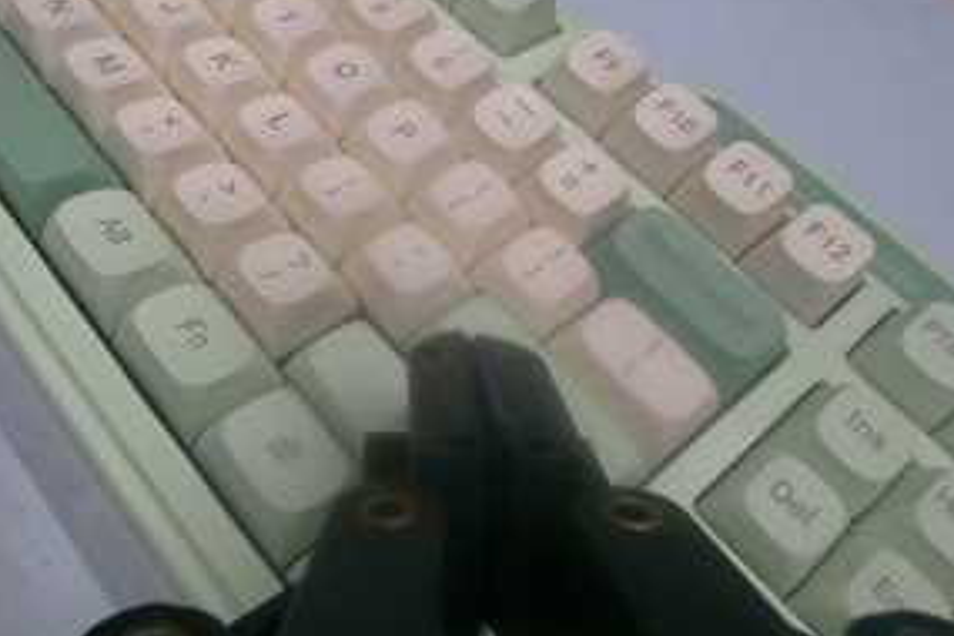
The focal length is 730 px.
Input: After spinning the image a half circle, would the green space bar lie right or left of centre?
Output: right
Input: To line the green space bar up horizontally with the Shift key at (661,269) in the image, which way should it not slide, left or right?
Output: left
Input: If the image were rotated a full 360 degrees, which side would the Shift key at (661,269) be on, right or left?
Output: right
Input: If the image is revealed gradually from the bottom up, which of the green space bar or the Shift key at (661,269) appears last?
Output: the green space bar
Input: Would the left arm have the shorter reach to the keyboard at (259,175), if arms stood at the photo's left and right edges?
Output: yes
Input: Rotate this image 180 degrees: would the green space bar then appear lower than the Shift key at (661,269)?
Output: yes
